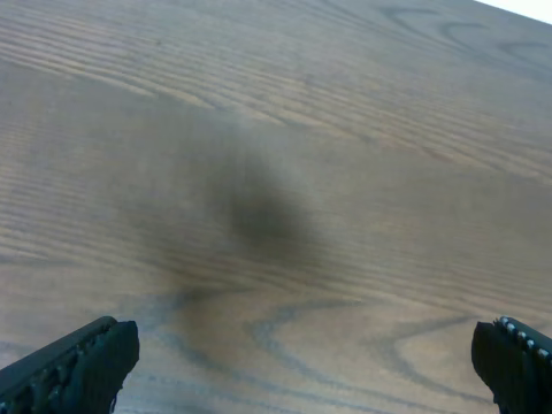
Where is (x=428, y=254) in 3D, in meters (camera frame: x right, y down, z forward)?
(0.154, 0.048, 0.364)

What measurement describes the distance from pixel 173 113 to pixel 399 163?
247mm

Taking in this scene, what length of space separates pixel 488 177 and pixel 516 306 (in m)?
0.15

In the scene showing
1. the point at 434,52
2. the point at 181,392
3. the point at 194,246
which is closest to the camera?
the point at 181,392

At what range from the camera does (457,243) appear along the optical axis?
37.7 centimetres

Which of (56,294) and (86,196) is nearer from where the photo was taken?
(56,294)

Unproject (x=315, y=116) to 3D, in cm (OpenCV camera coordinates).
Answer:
(4.5, -10.1, 41.8)

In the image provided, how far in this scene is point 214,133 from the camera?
0.38 meters

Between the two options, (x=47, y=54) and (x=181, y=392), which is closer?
(x=181, y=392)

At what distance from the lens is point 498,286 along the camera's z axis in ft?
1.19

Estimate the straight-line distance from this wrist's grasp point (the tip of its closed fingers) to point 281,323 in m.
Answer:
0.23

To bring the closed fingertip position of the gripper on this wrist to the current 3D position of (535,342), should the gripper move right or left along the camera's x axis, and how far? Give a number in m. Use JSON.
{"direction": "right", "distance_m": 0.046}

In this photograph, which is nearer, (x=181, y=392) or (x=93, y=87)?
(x=181, y=392)

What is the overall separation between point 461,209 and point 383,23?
0.29 m

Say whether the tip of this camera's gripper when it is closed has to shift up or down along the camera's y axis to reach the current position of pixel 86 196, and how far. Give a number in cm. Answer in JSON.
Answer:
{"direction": "up", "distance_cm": 4.3}

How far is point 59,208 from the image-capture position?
324 millimetres

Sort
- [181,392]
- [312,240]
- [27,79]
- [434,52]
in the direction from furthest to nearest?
[434,52] → [27,79] → [312,240] → [181,392]

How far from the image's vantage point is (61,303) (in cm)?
29.3

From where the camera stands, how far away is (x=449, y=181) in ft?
1.35

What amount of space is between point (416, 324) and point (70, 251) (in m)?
0.30

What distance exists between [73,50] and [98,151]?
128 mm

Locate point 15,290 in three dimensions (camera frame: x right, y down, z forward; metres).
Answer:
(-0.192, 0.062, 0.292)

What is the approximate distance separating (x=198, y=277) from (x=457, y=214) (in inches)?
10.91

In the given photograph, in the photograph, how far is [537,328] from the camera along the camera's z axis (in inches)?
13.73

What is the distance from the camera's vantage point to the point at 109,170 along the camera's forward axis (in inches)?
13.66

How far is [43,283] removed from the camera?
297 millimetres

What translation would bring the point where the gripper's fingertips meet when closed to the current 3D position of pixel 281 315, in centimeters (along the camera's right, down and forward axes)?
(-0.3, 5.8, 22.0)
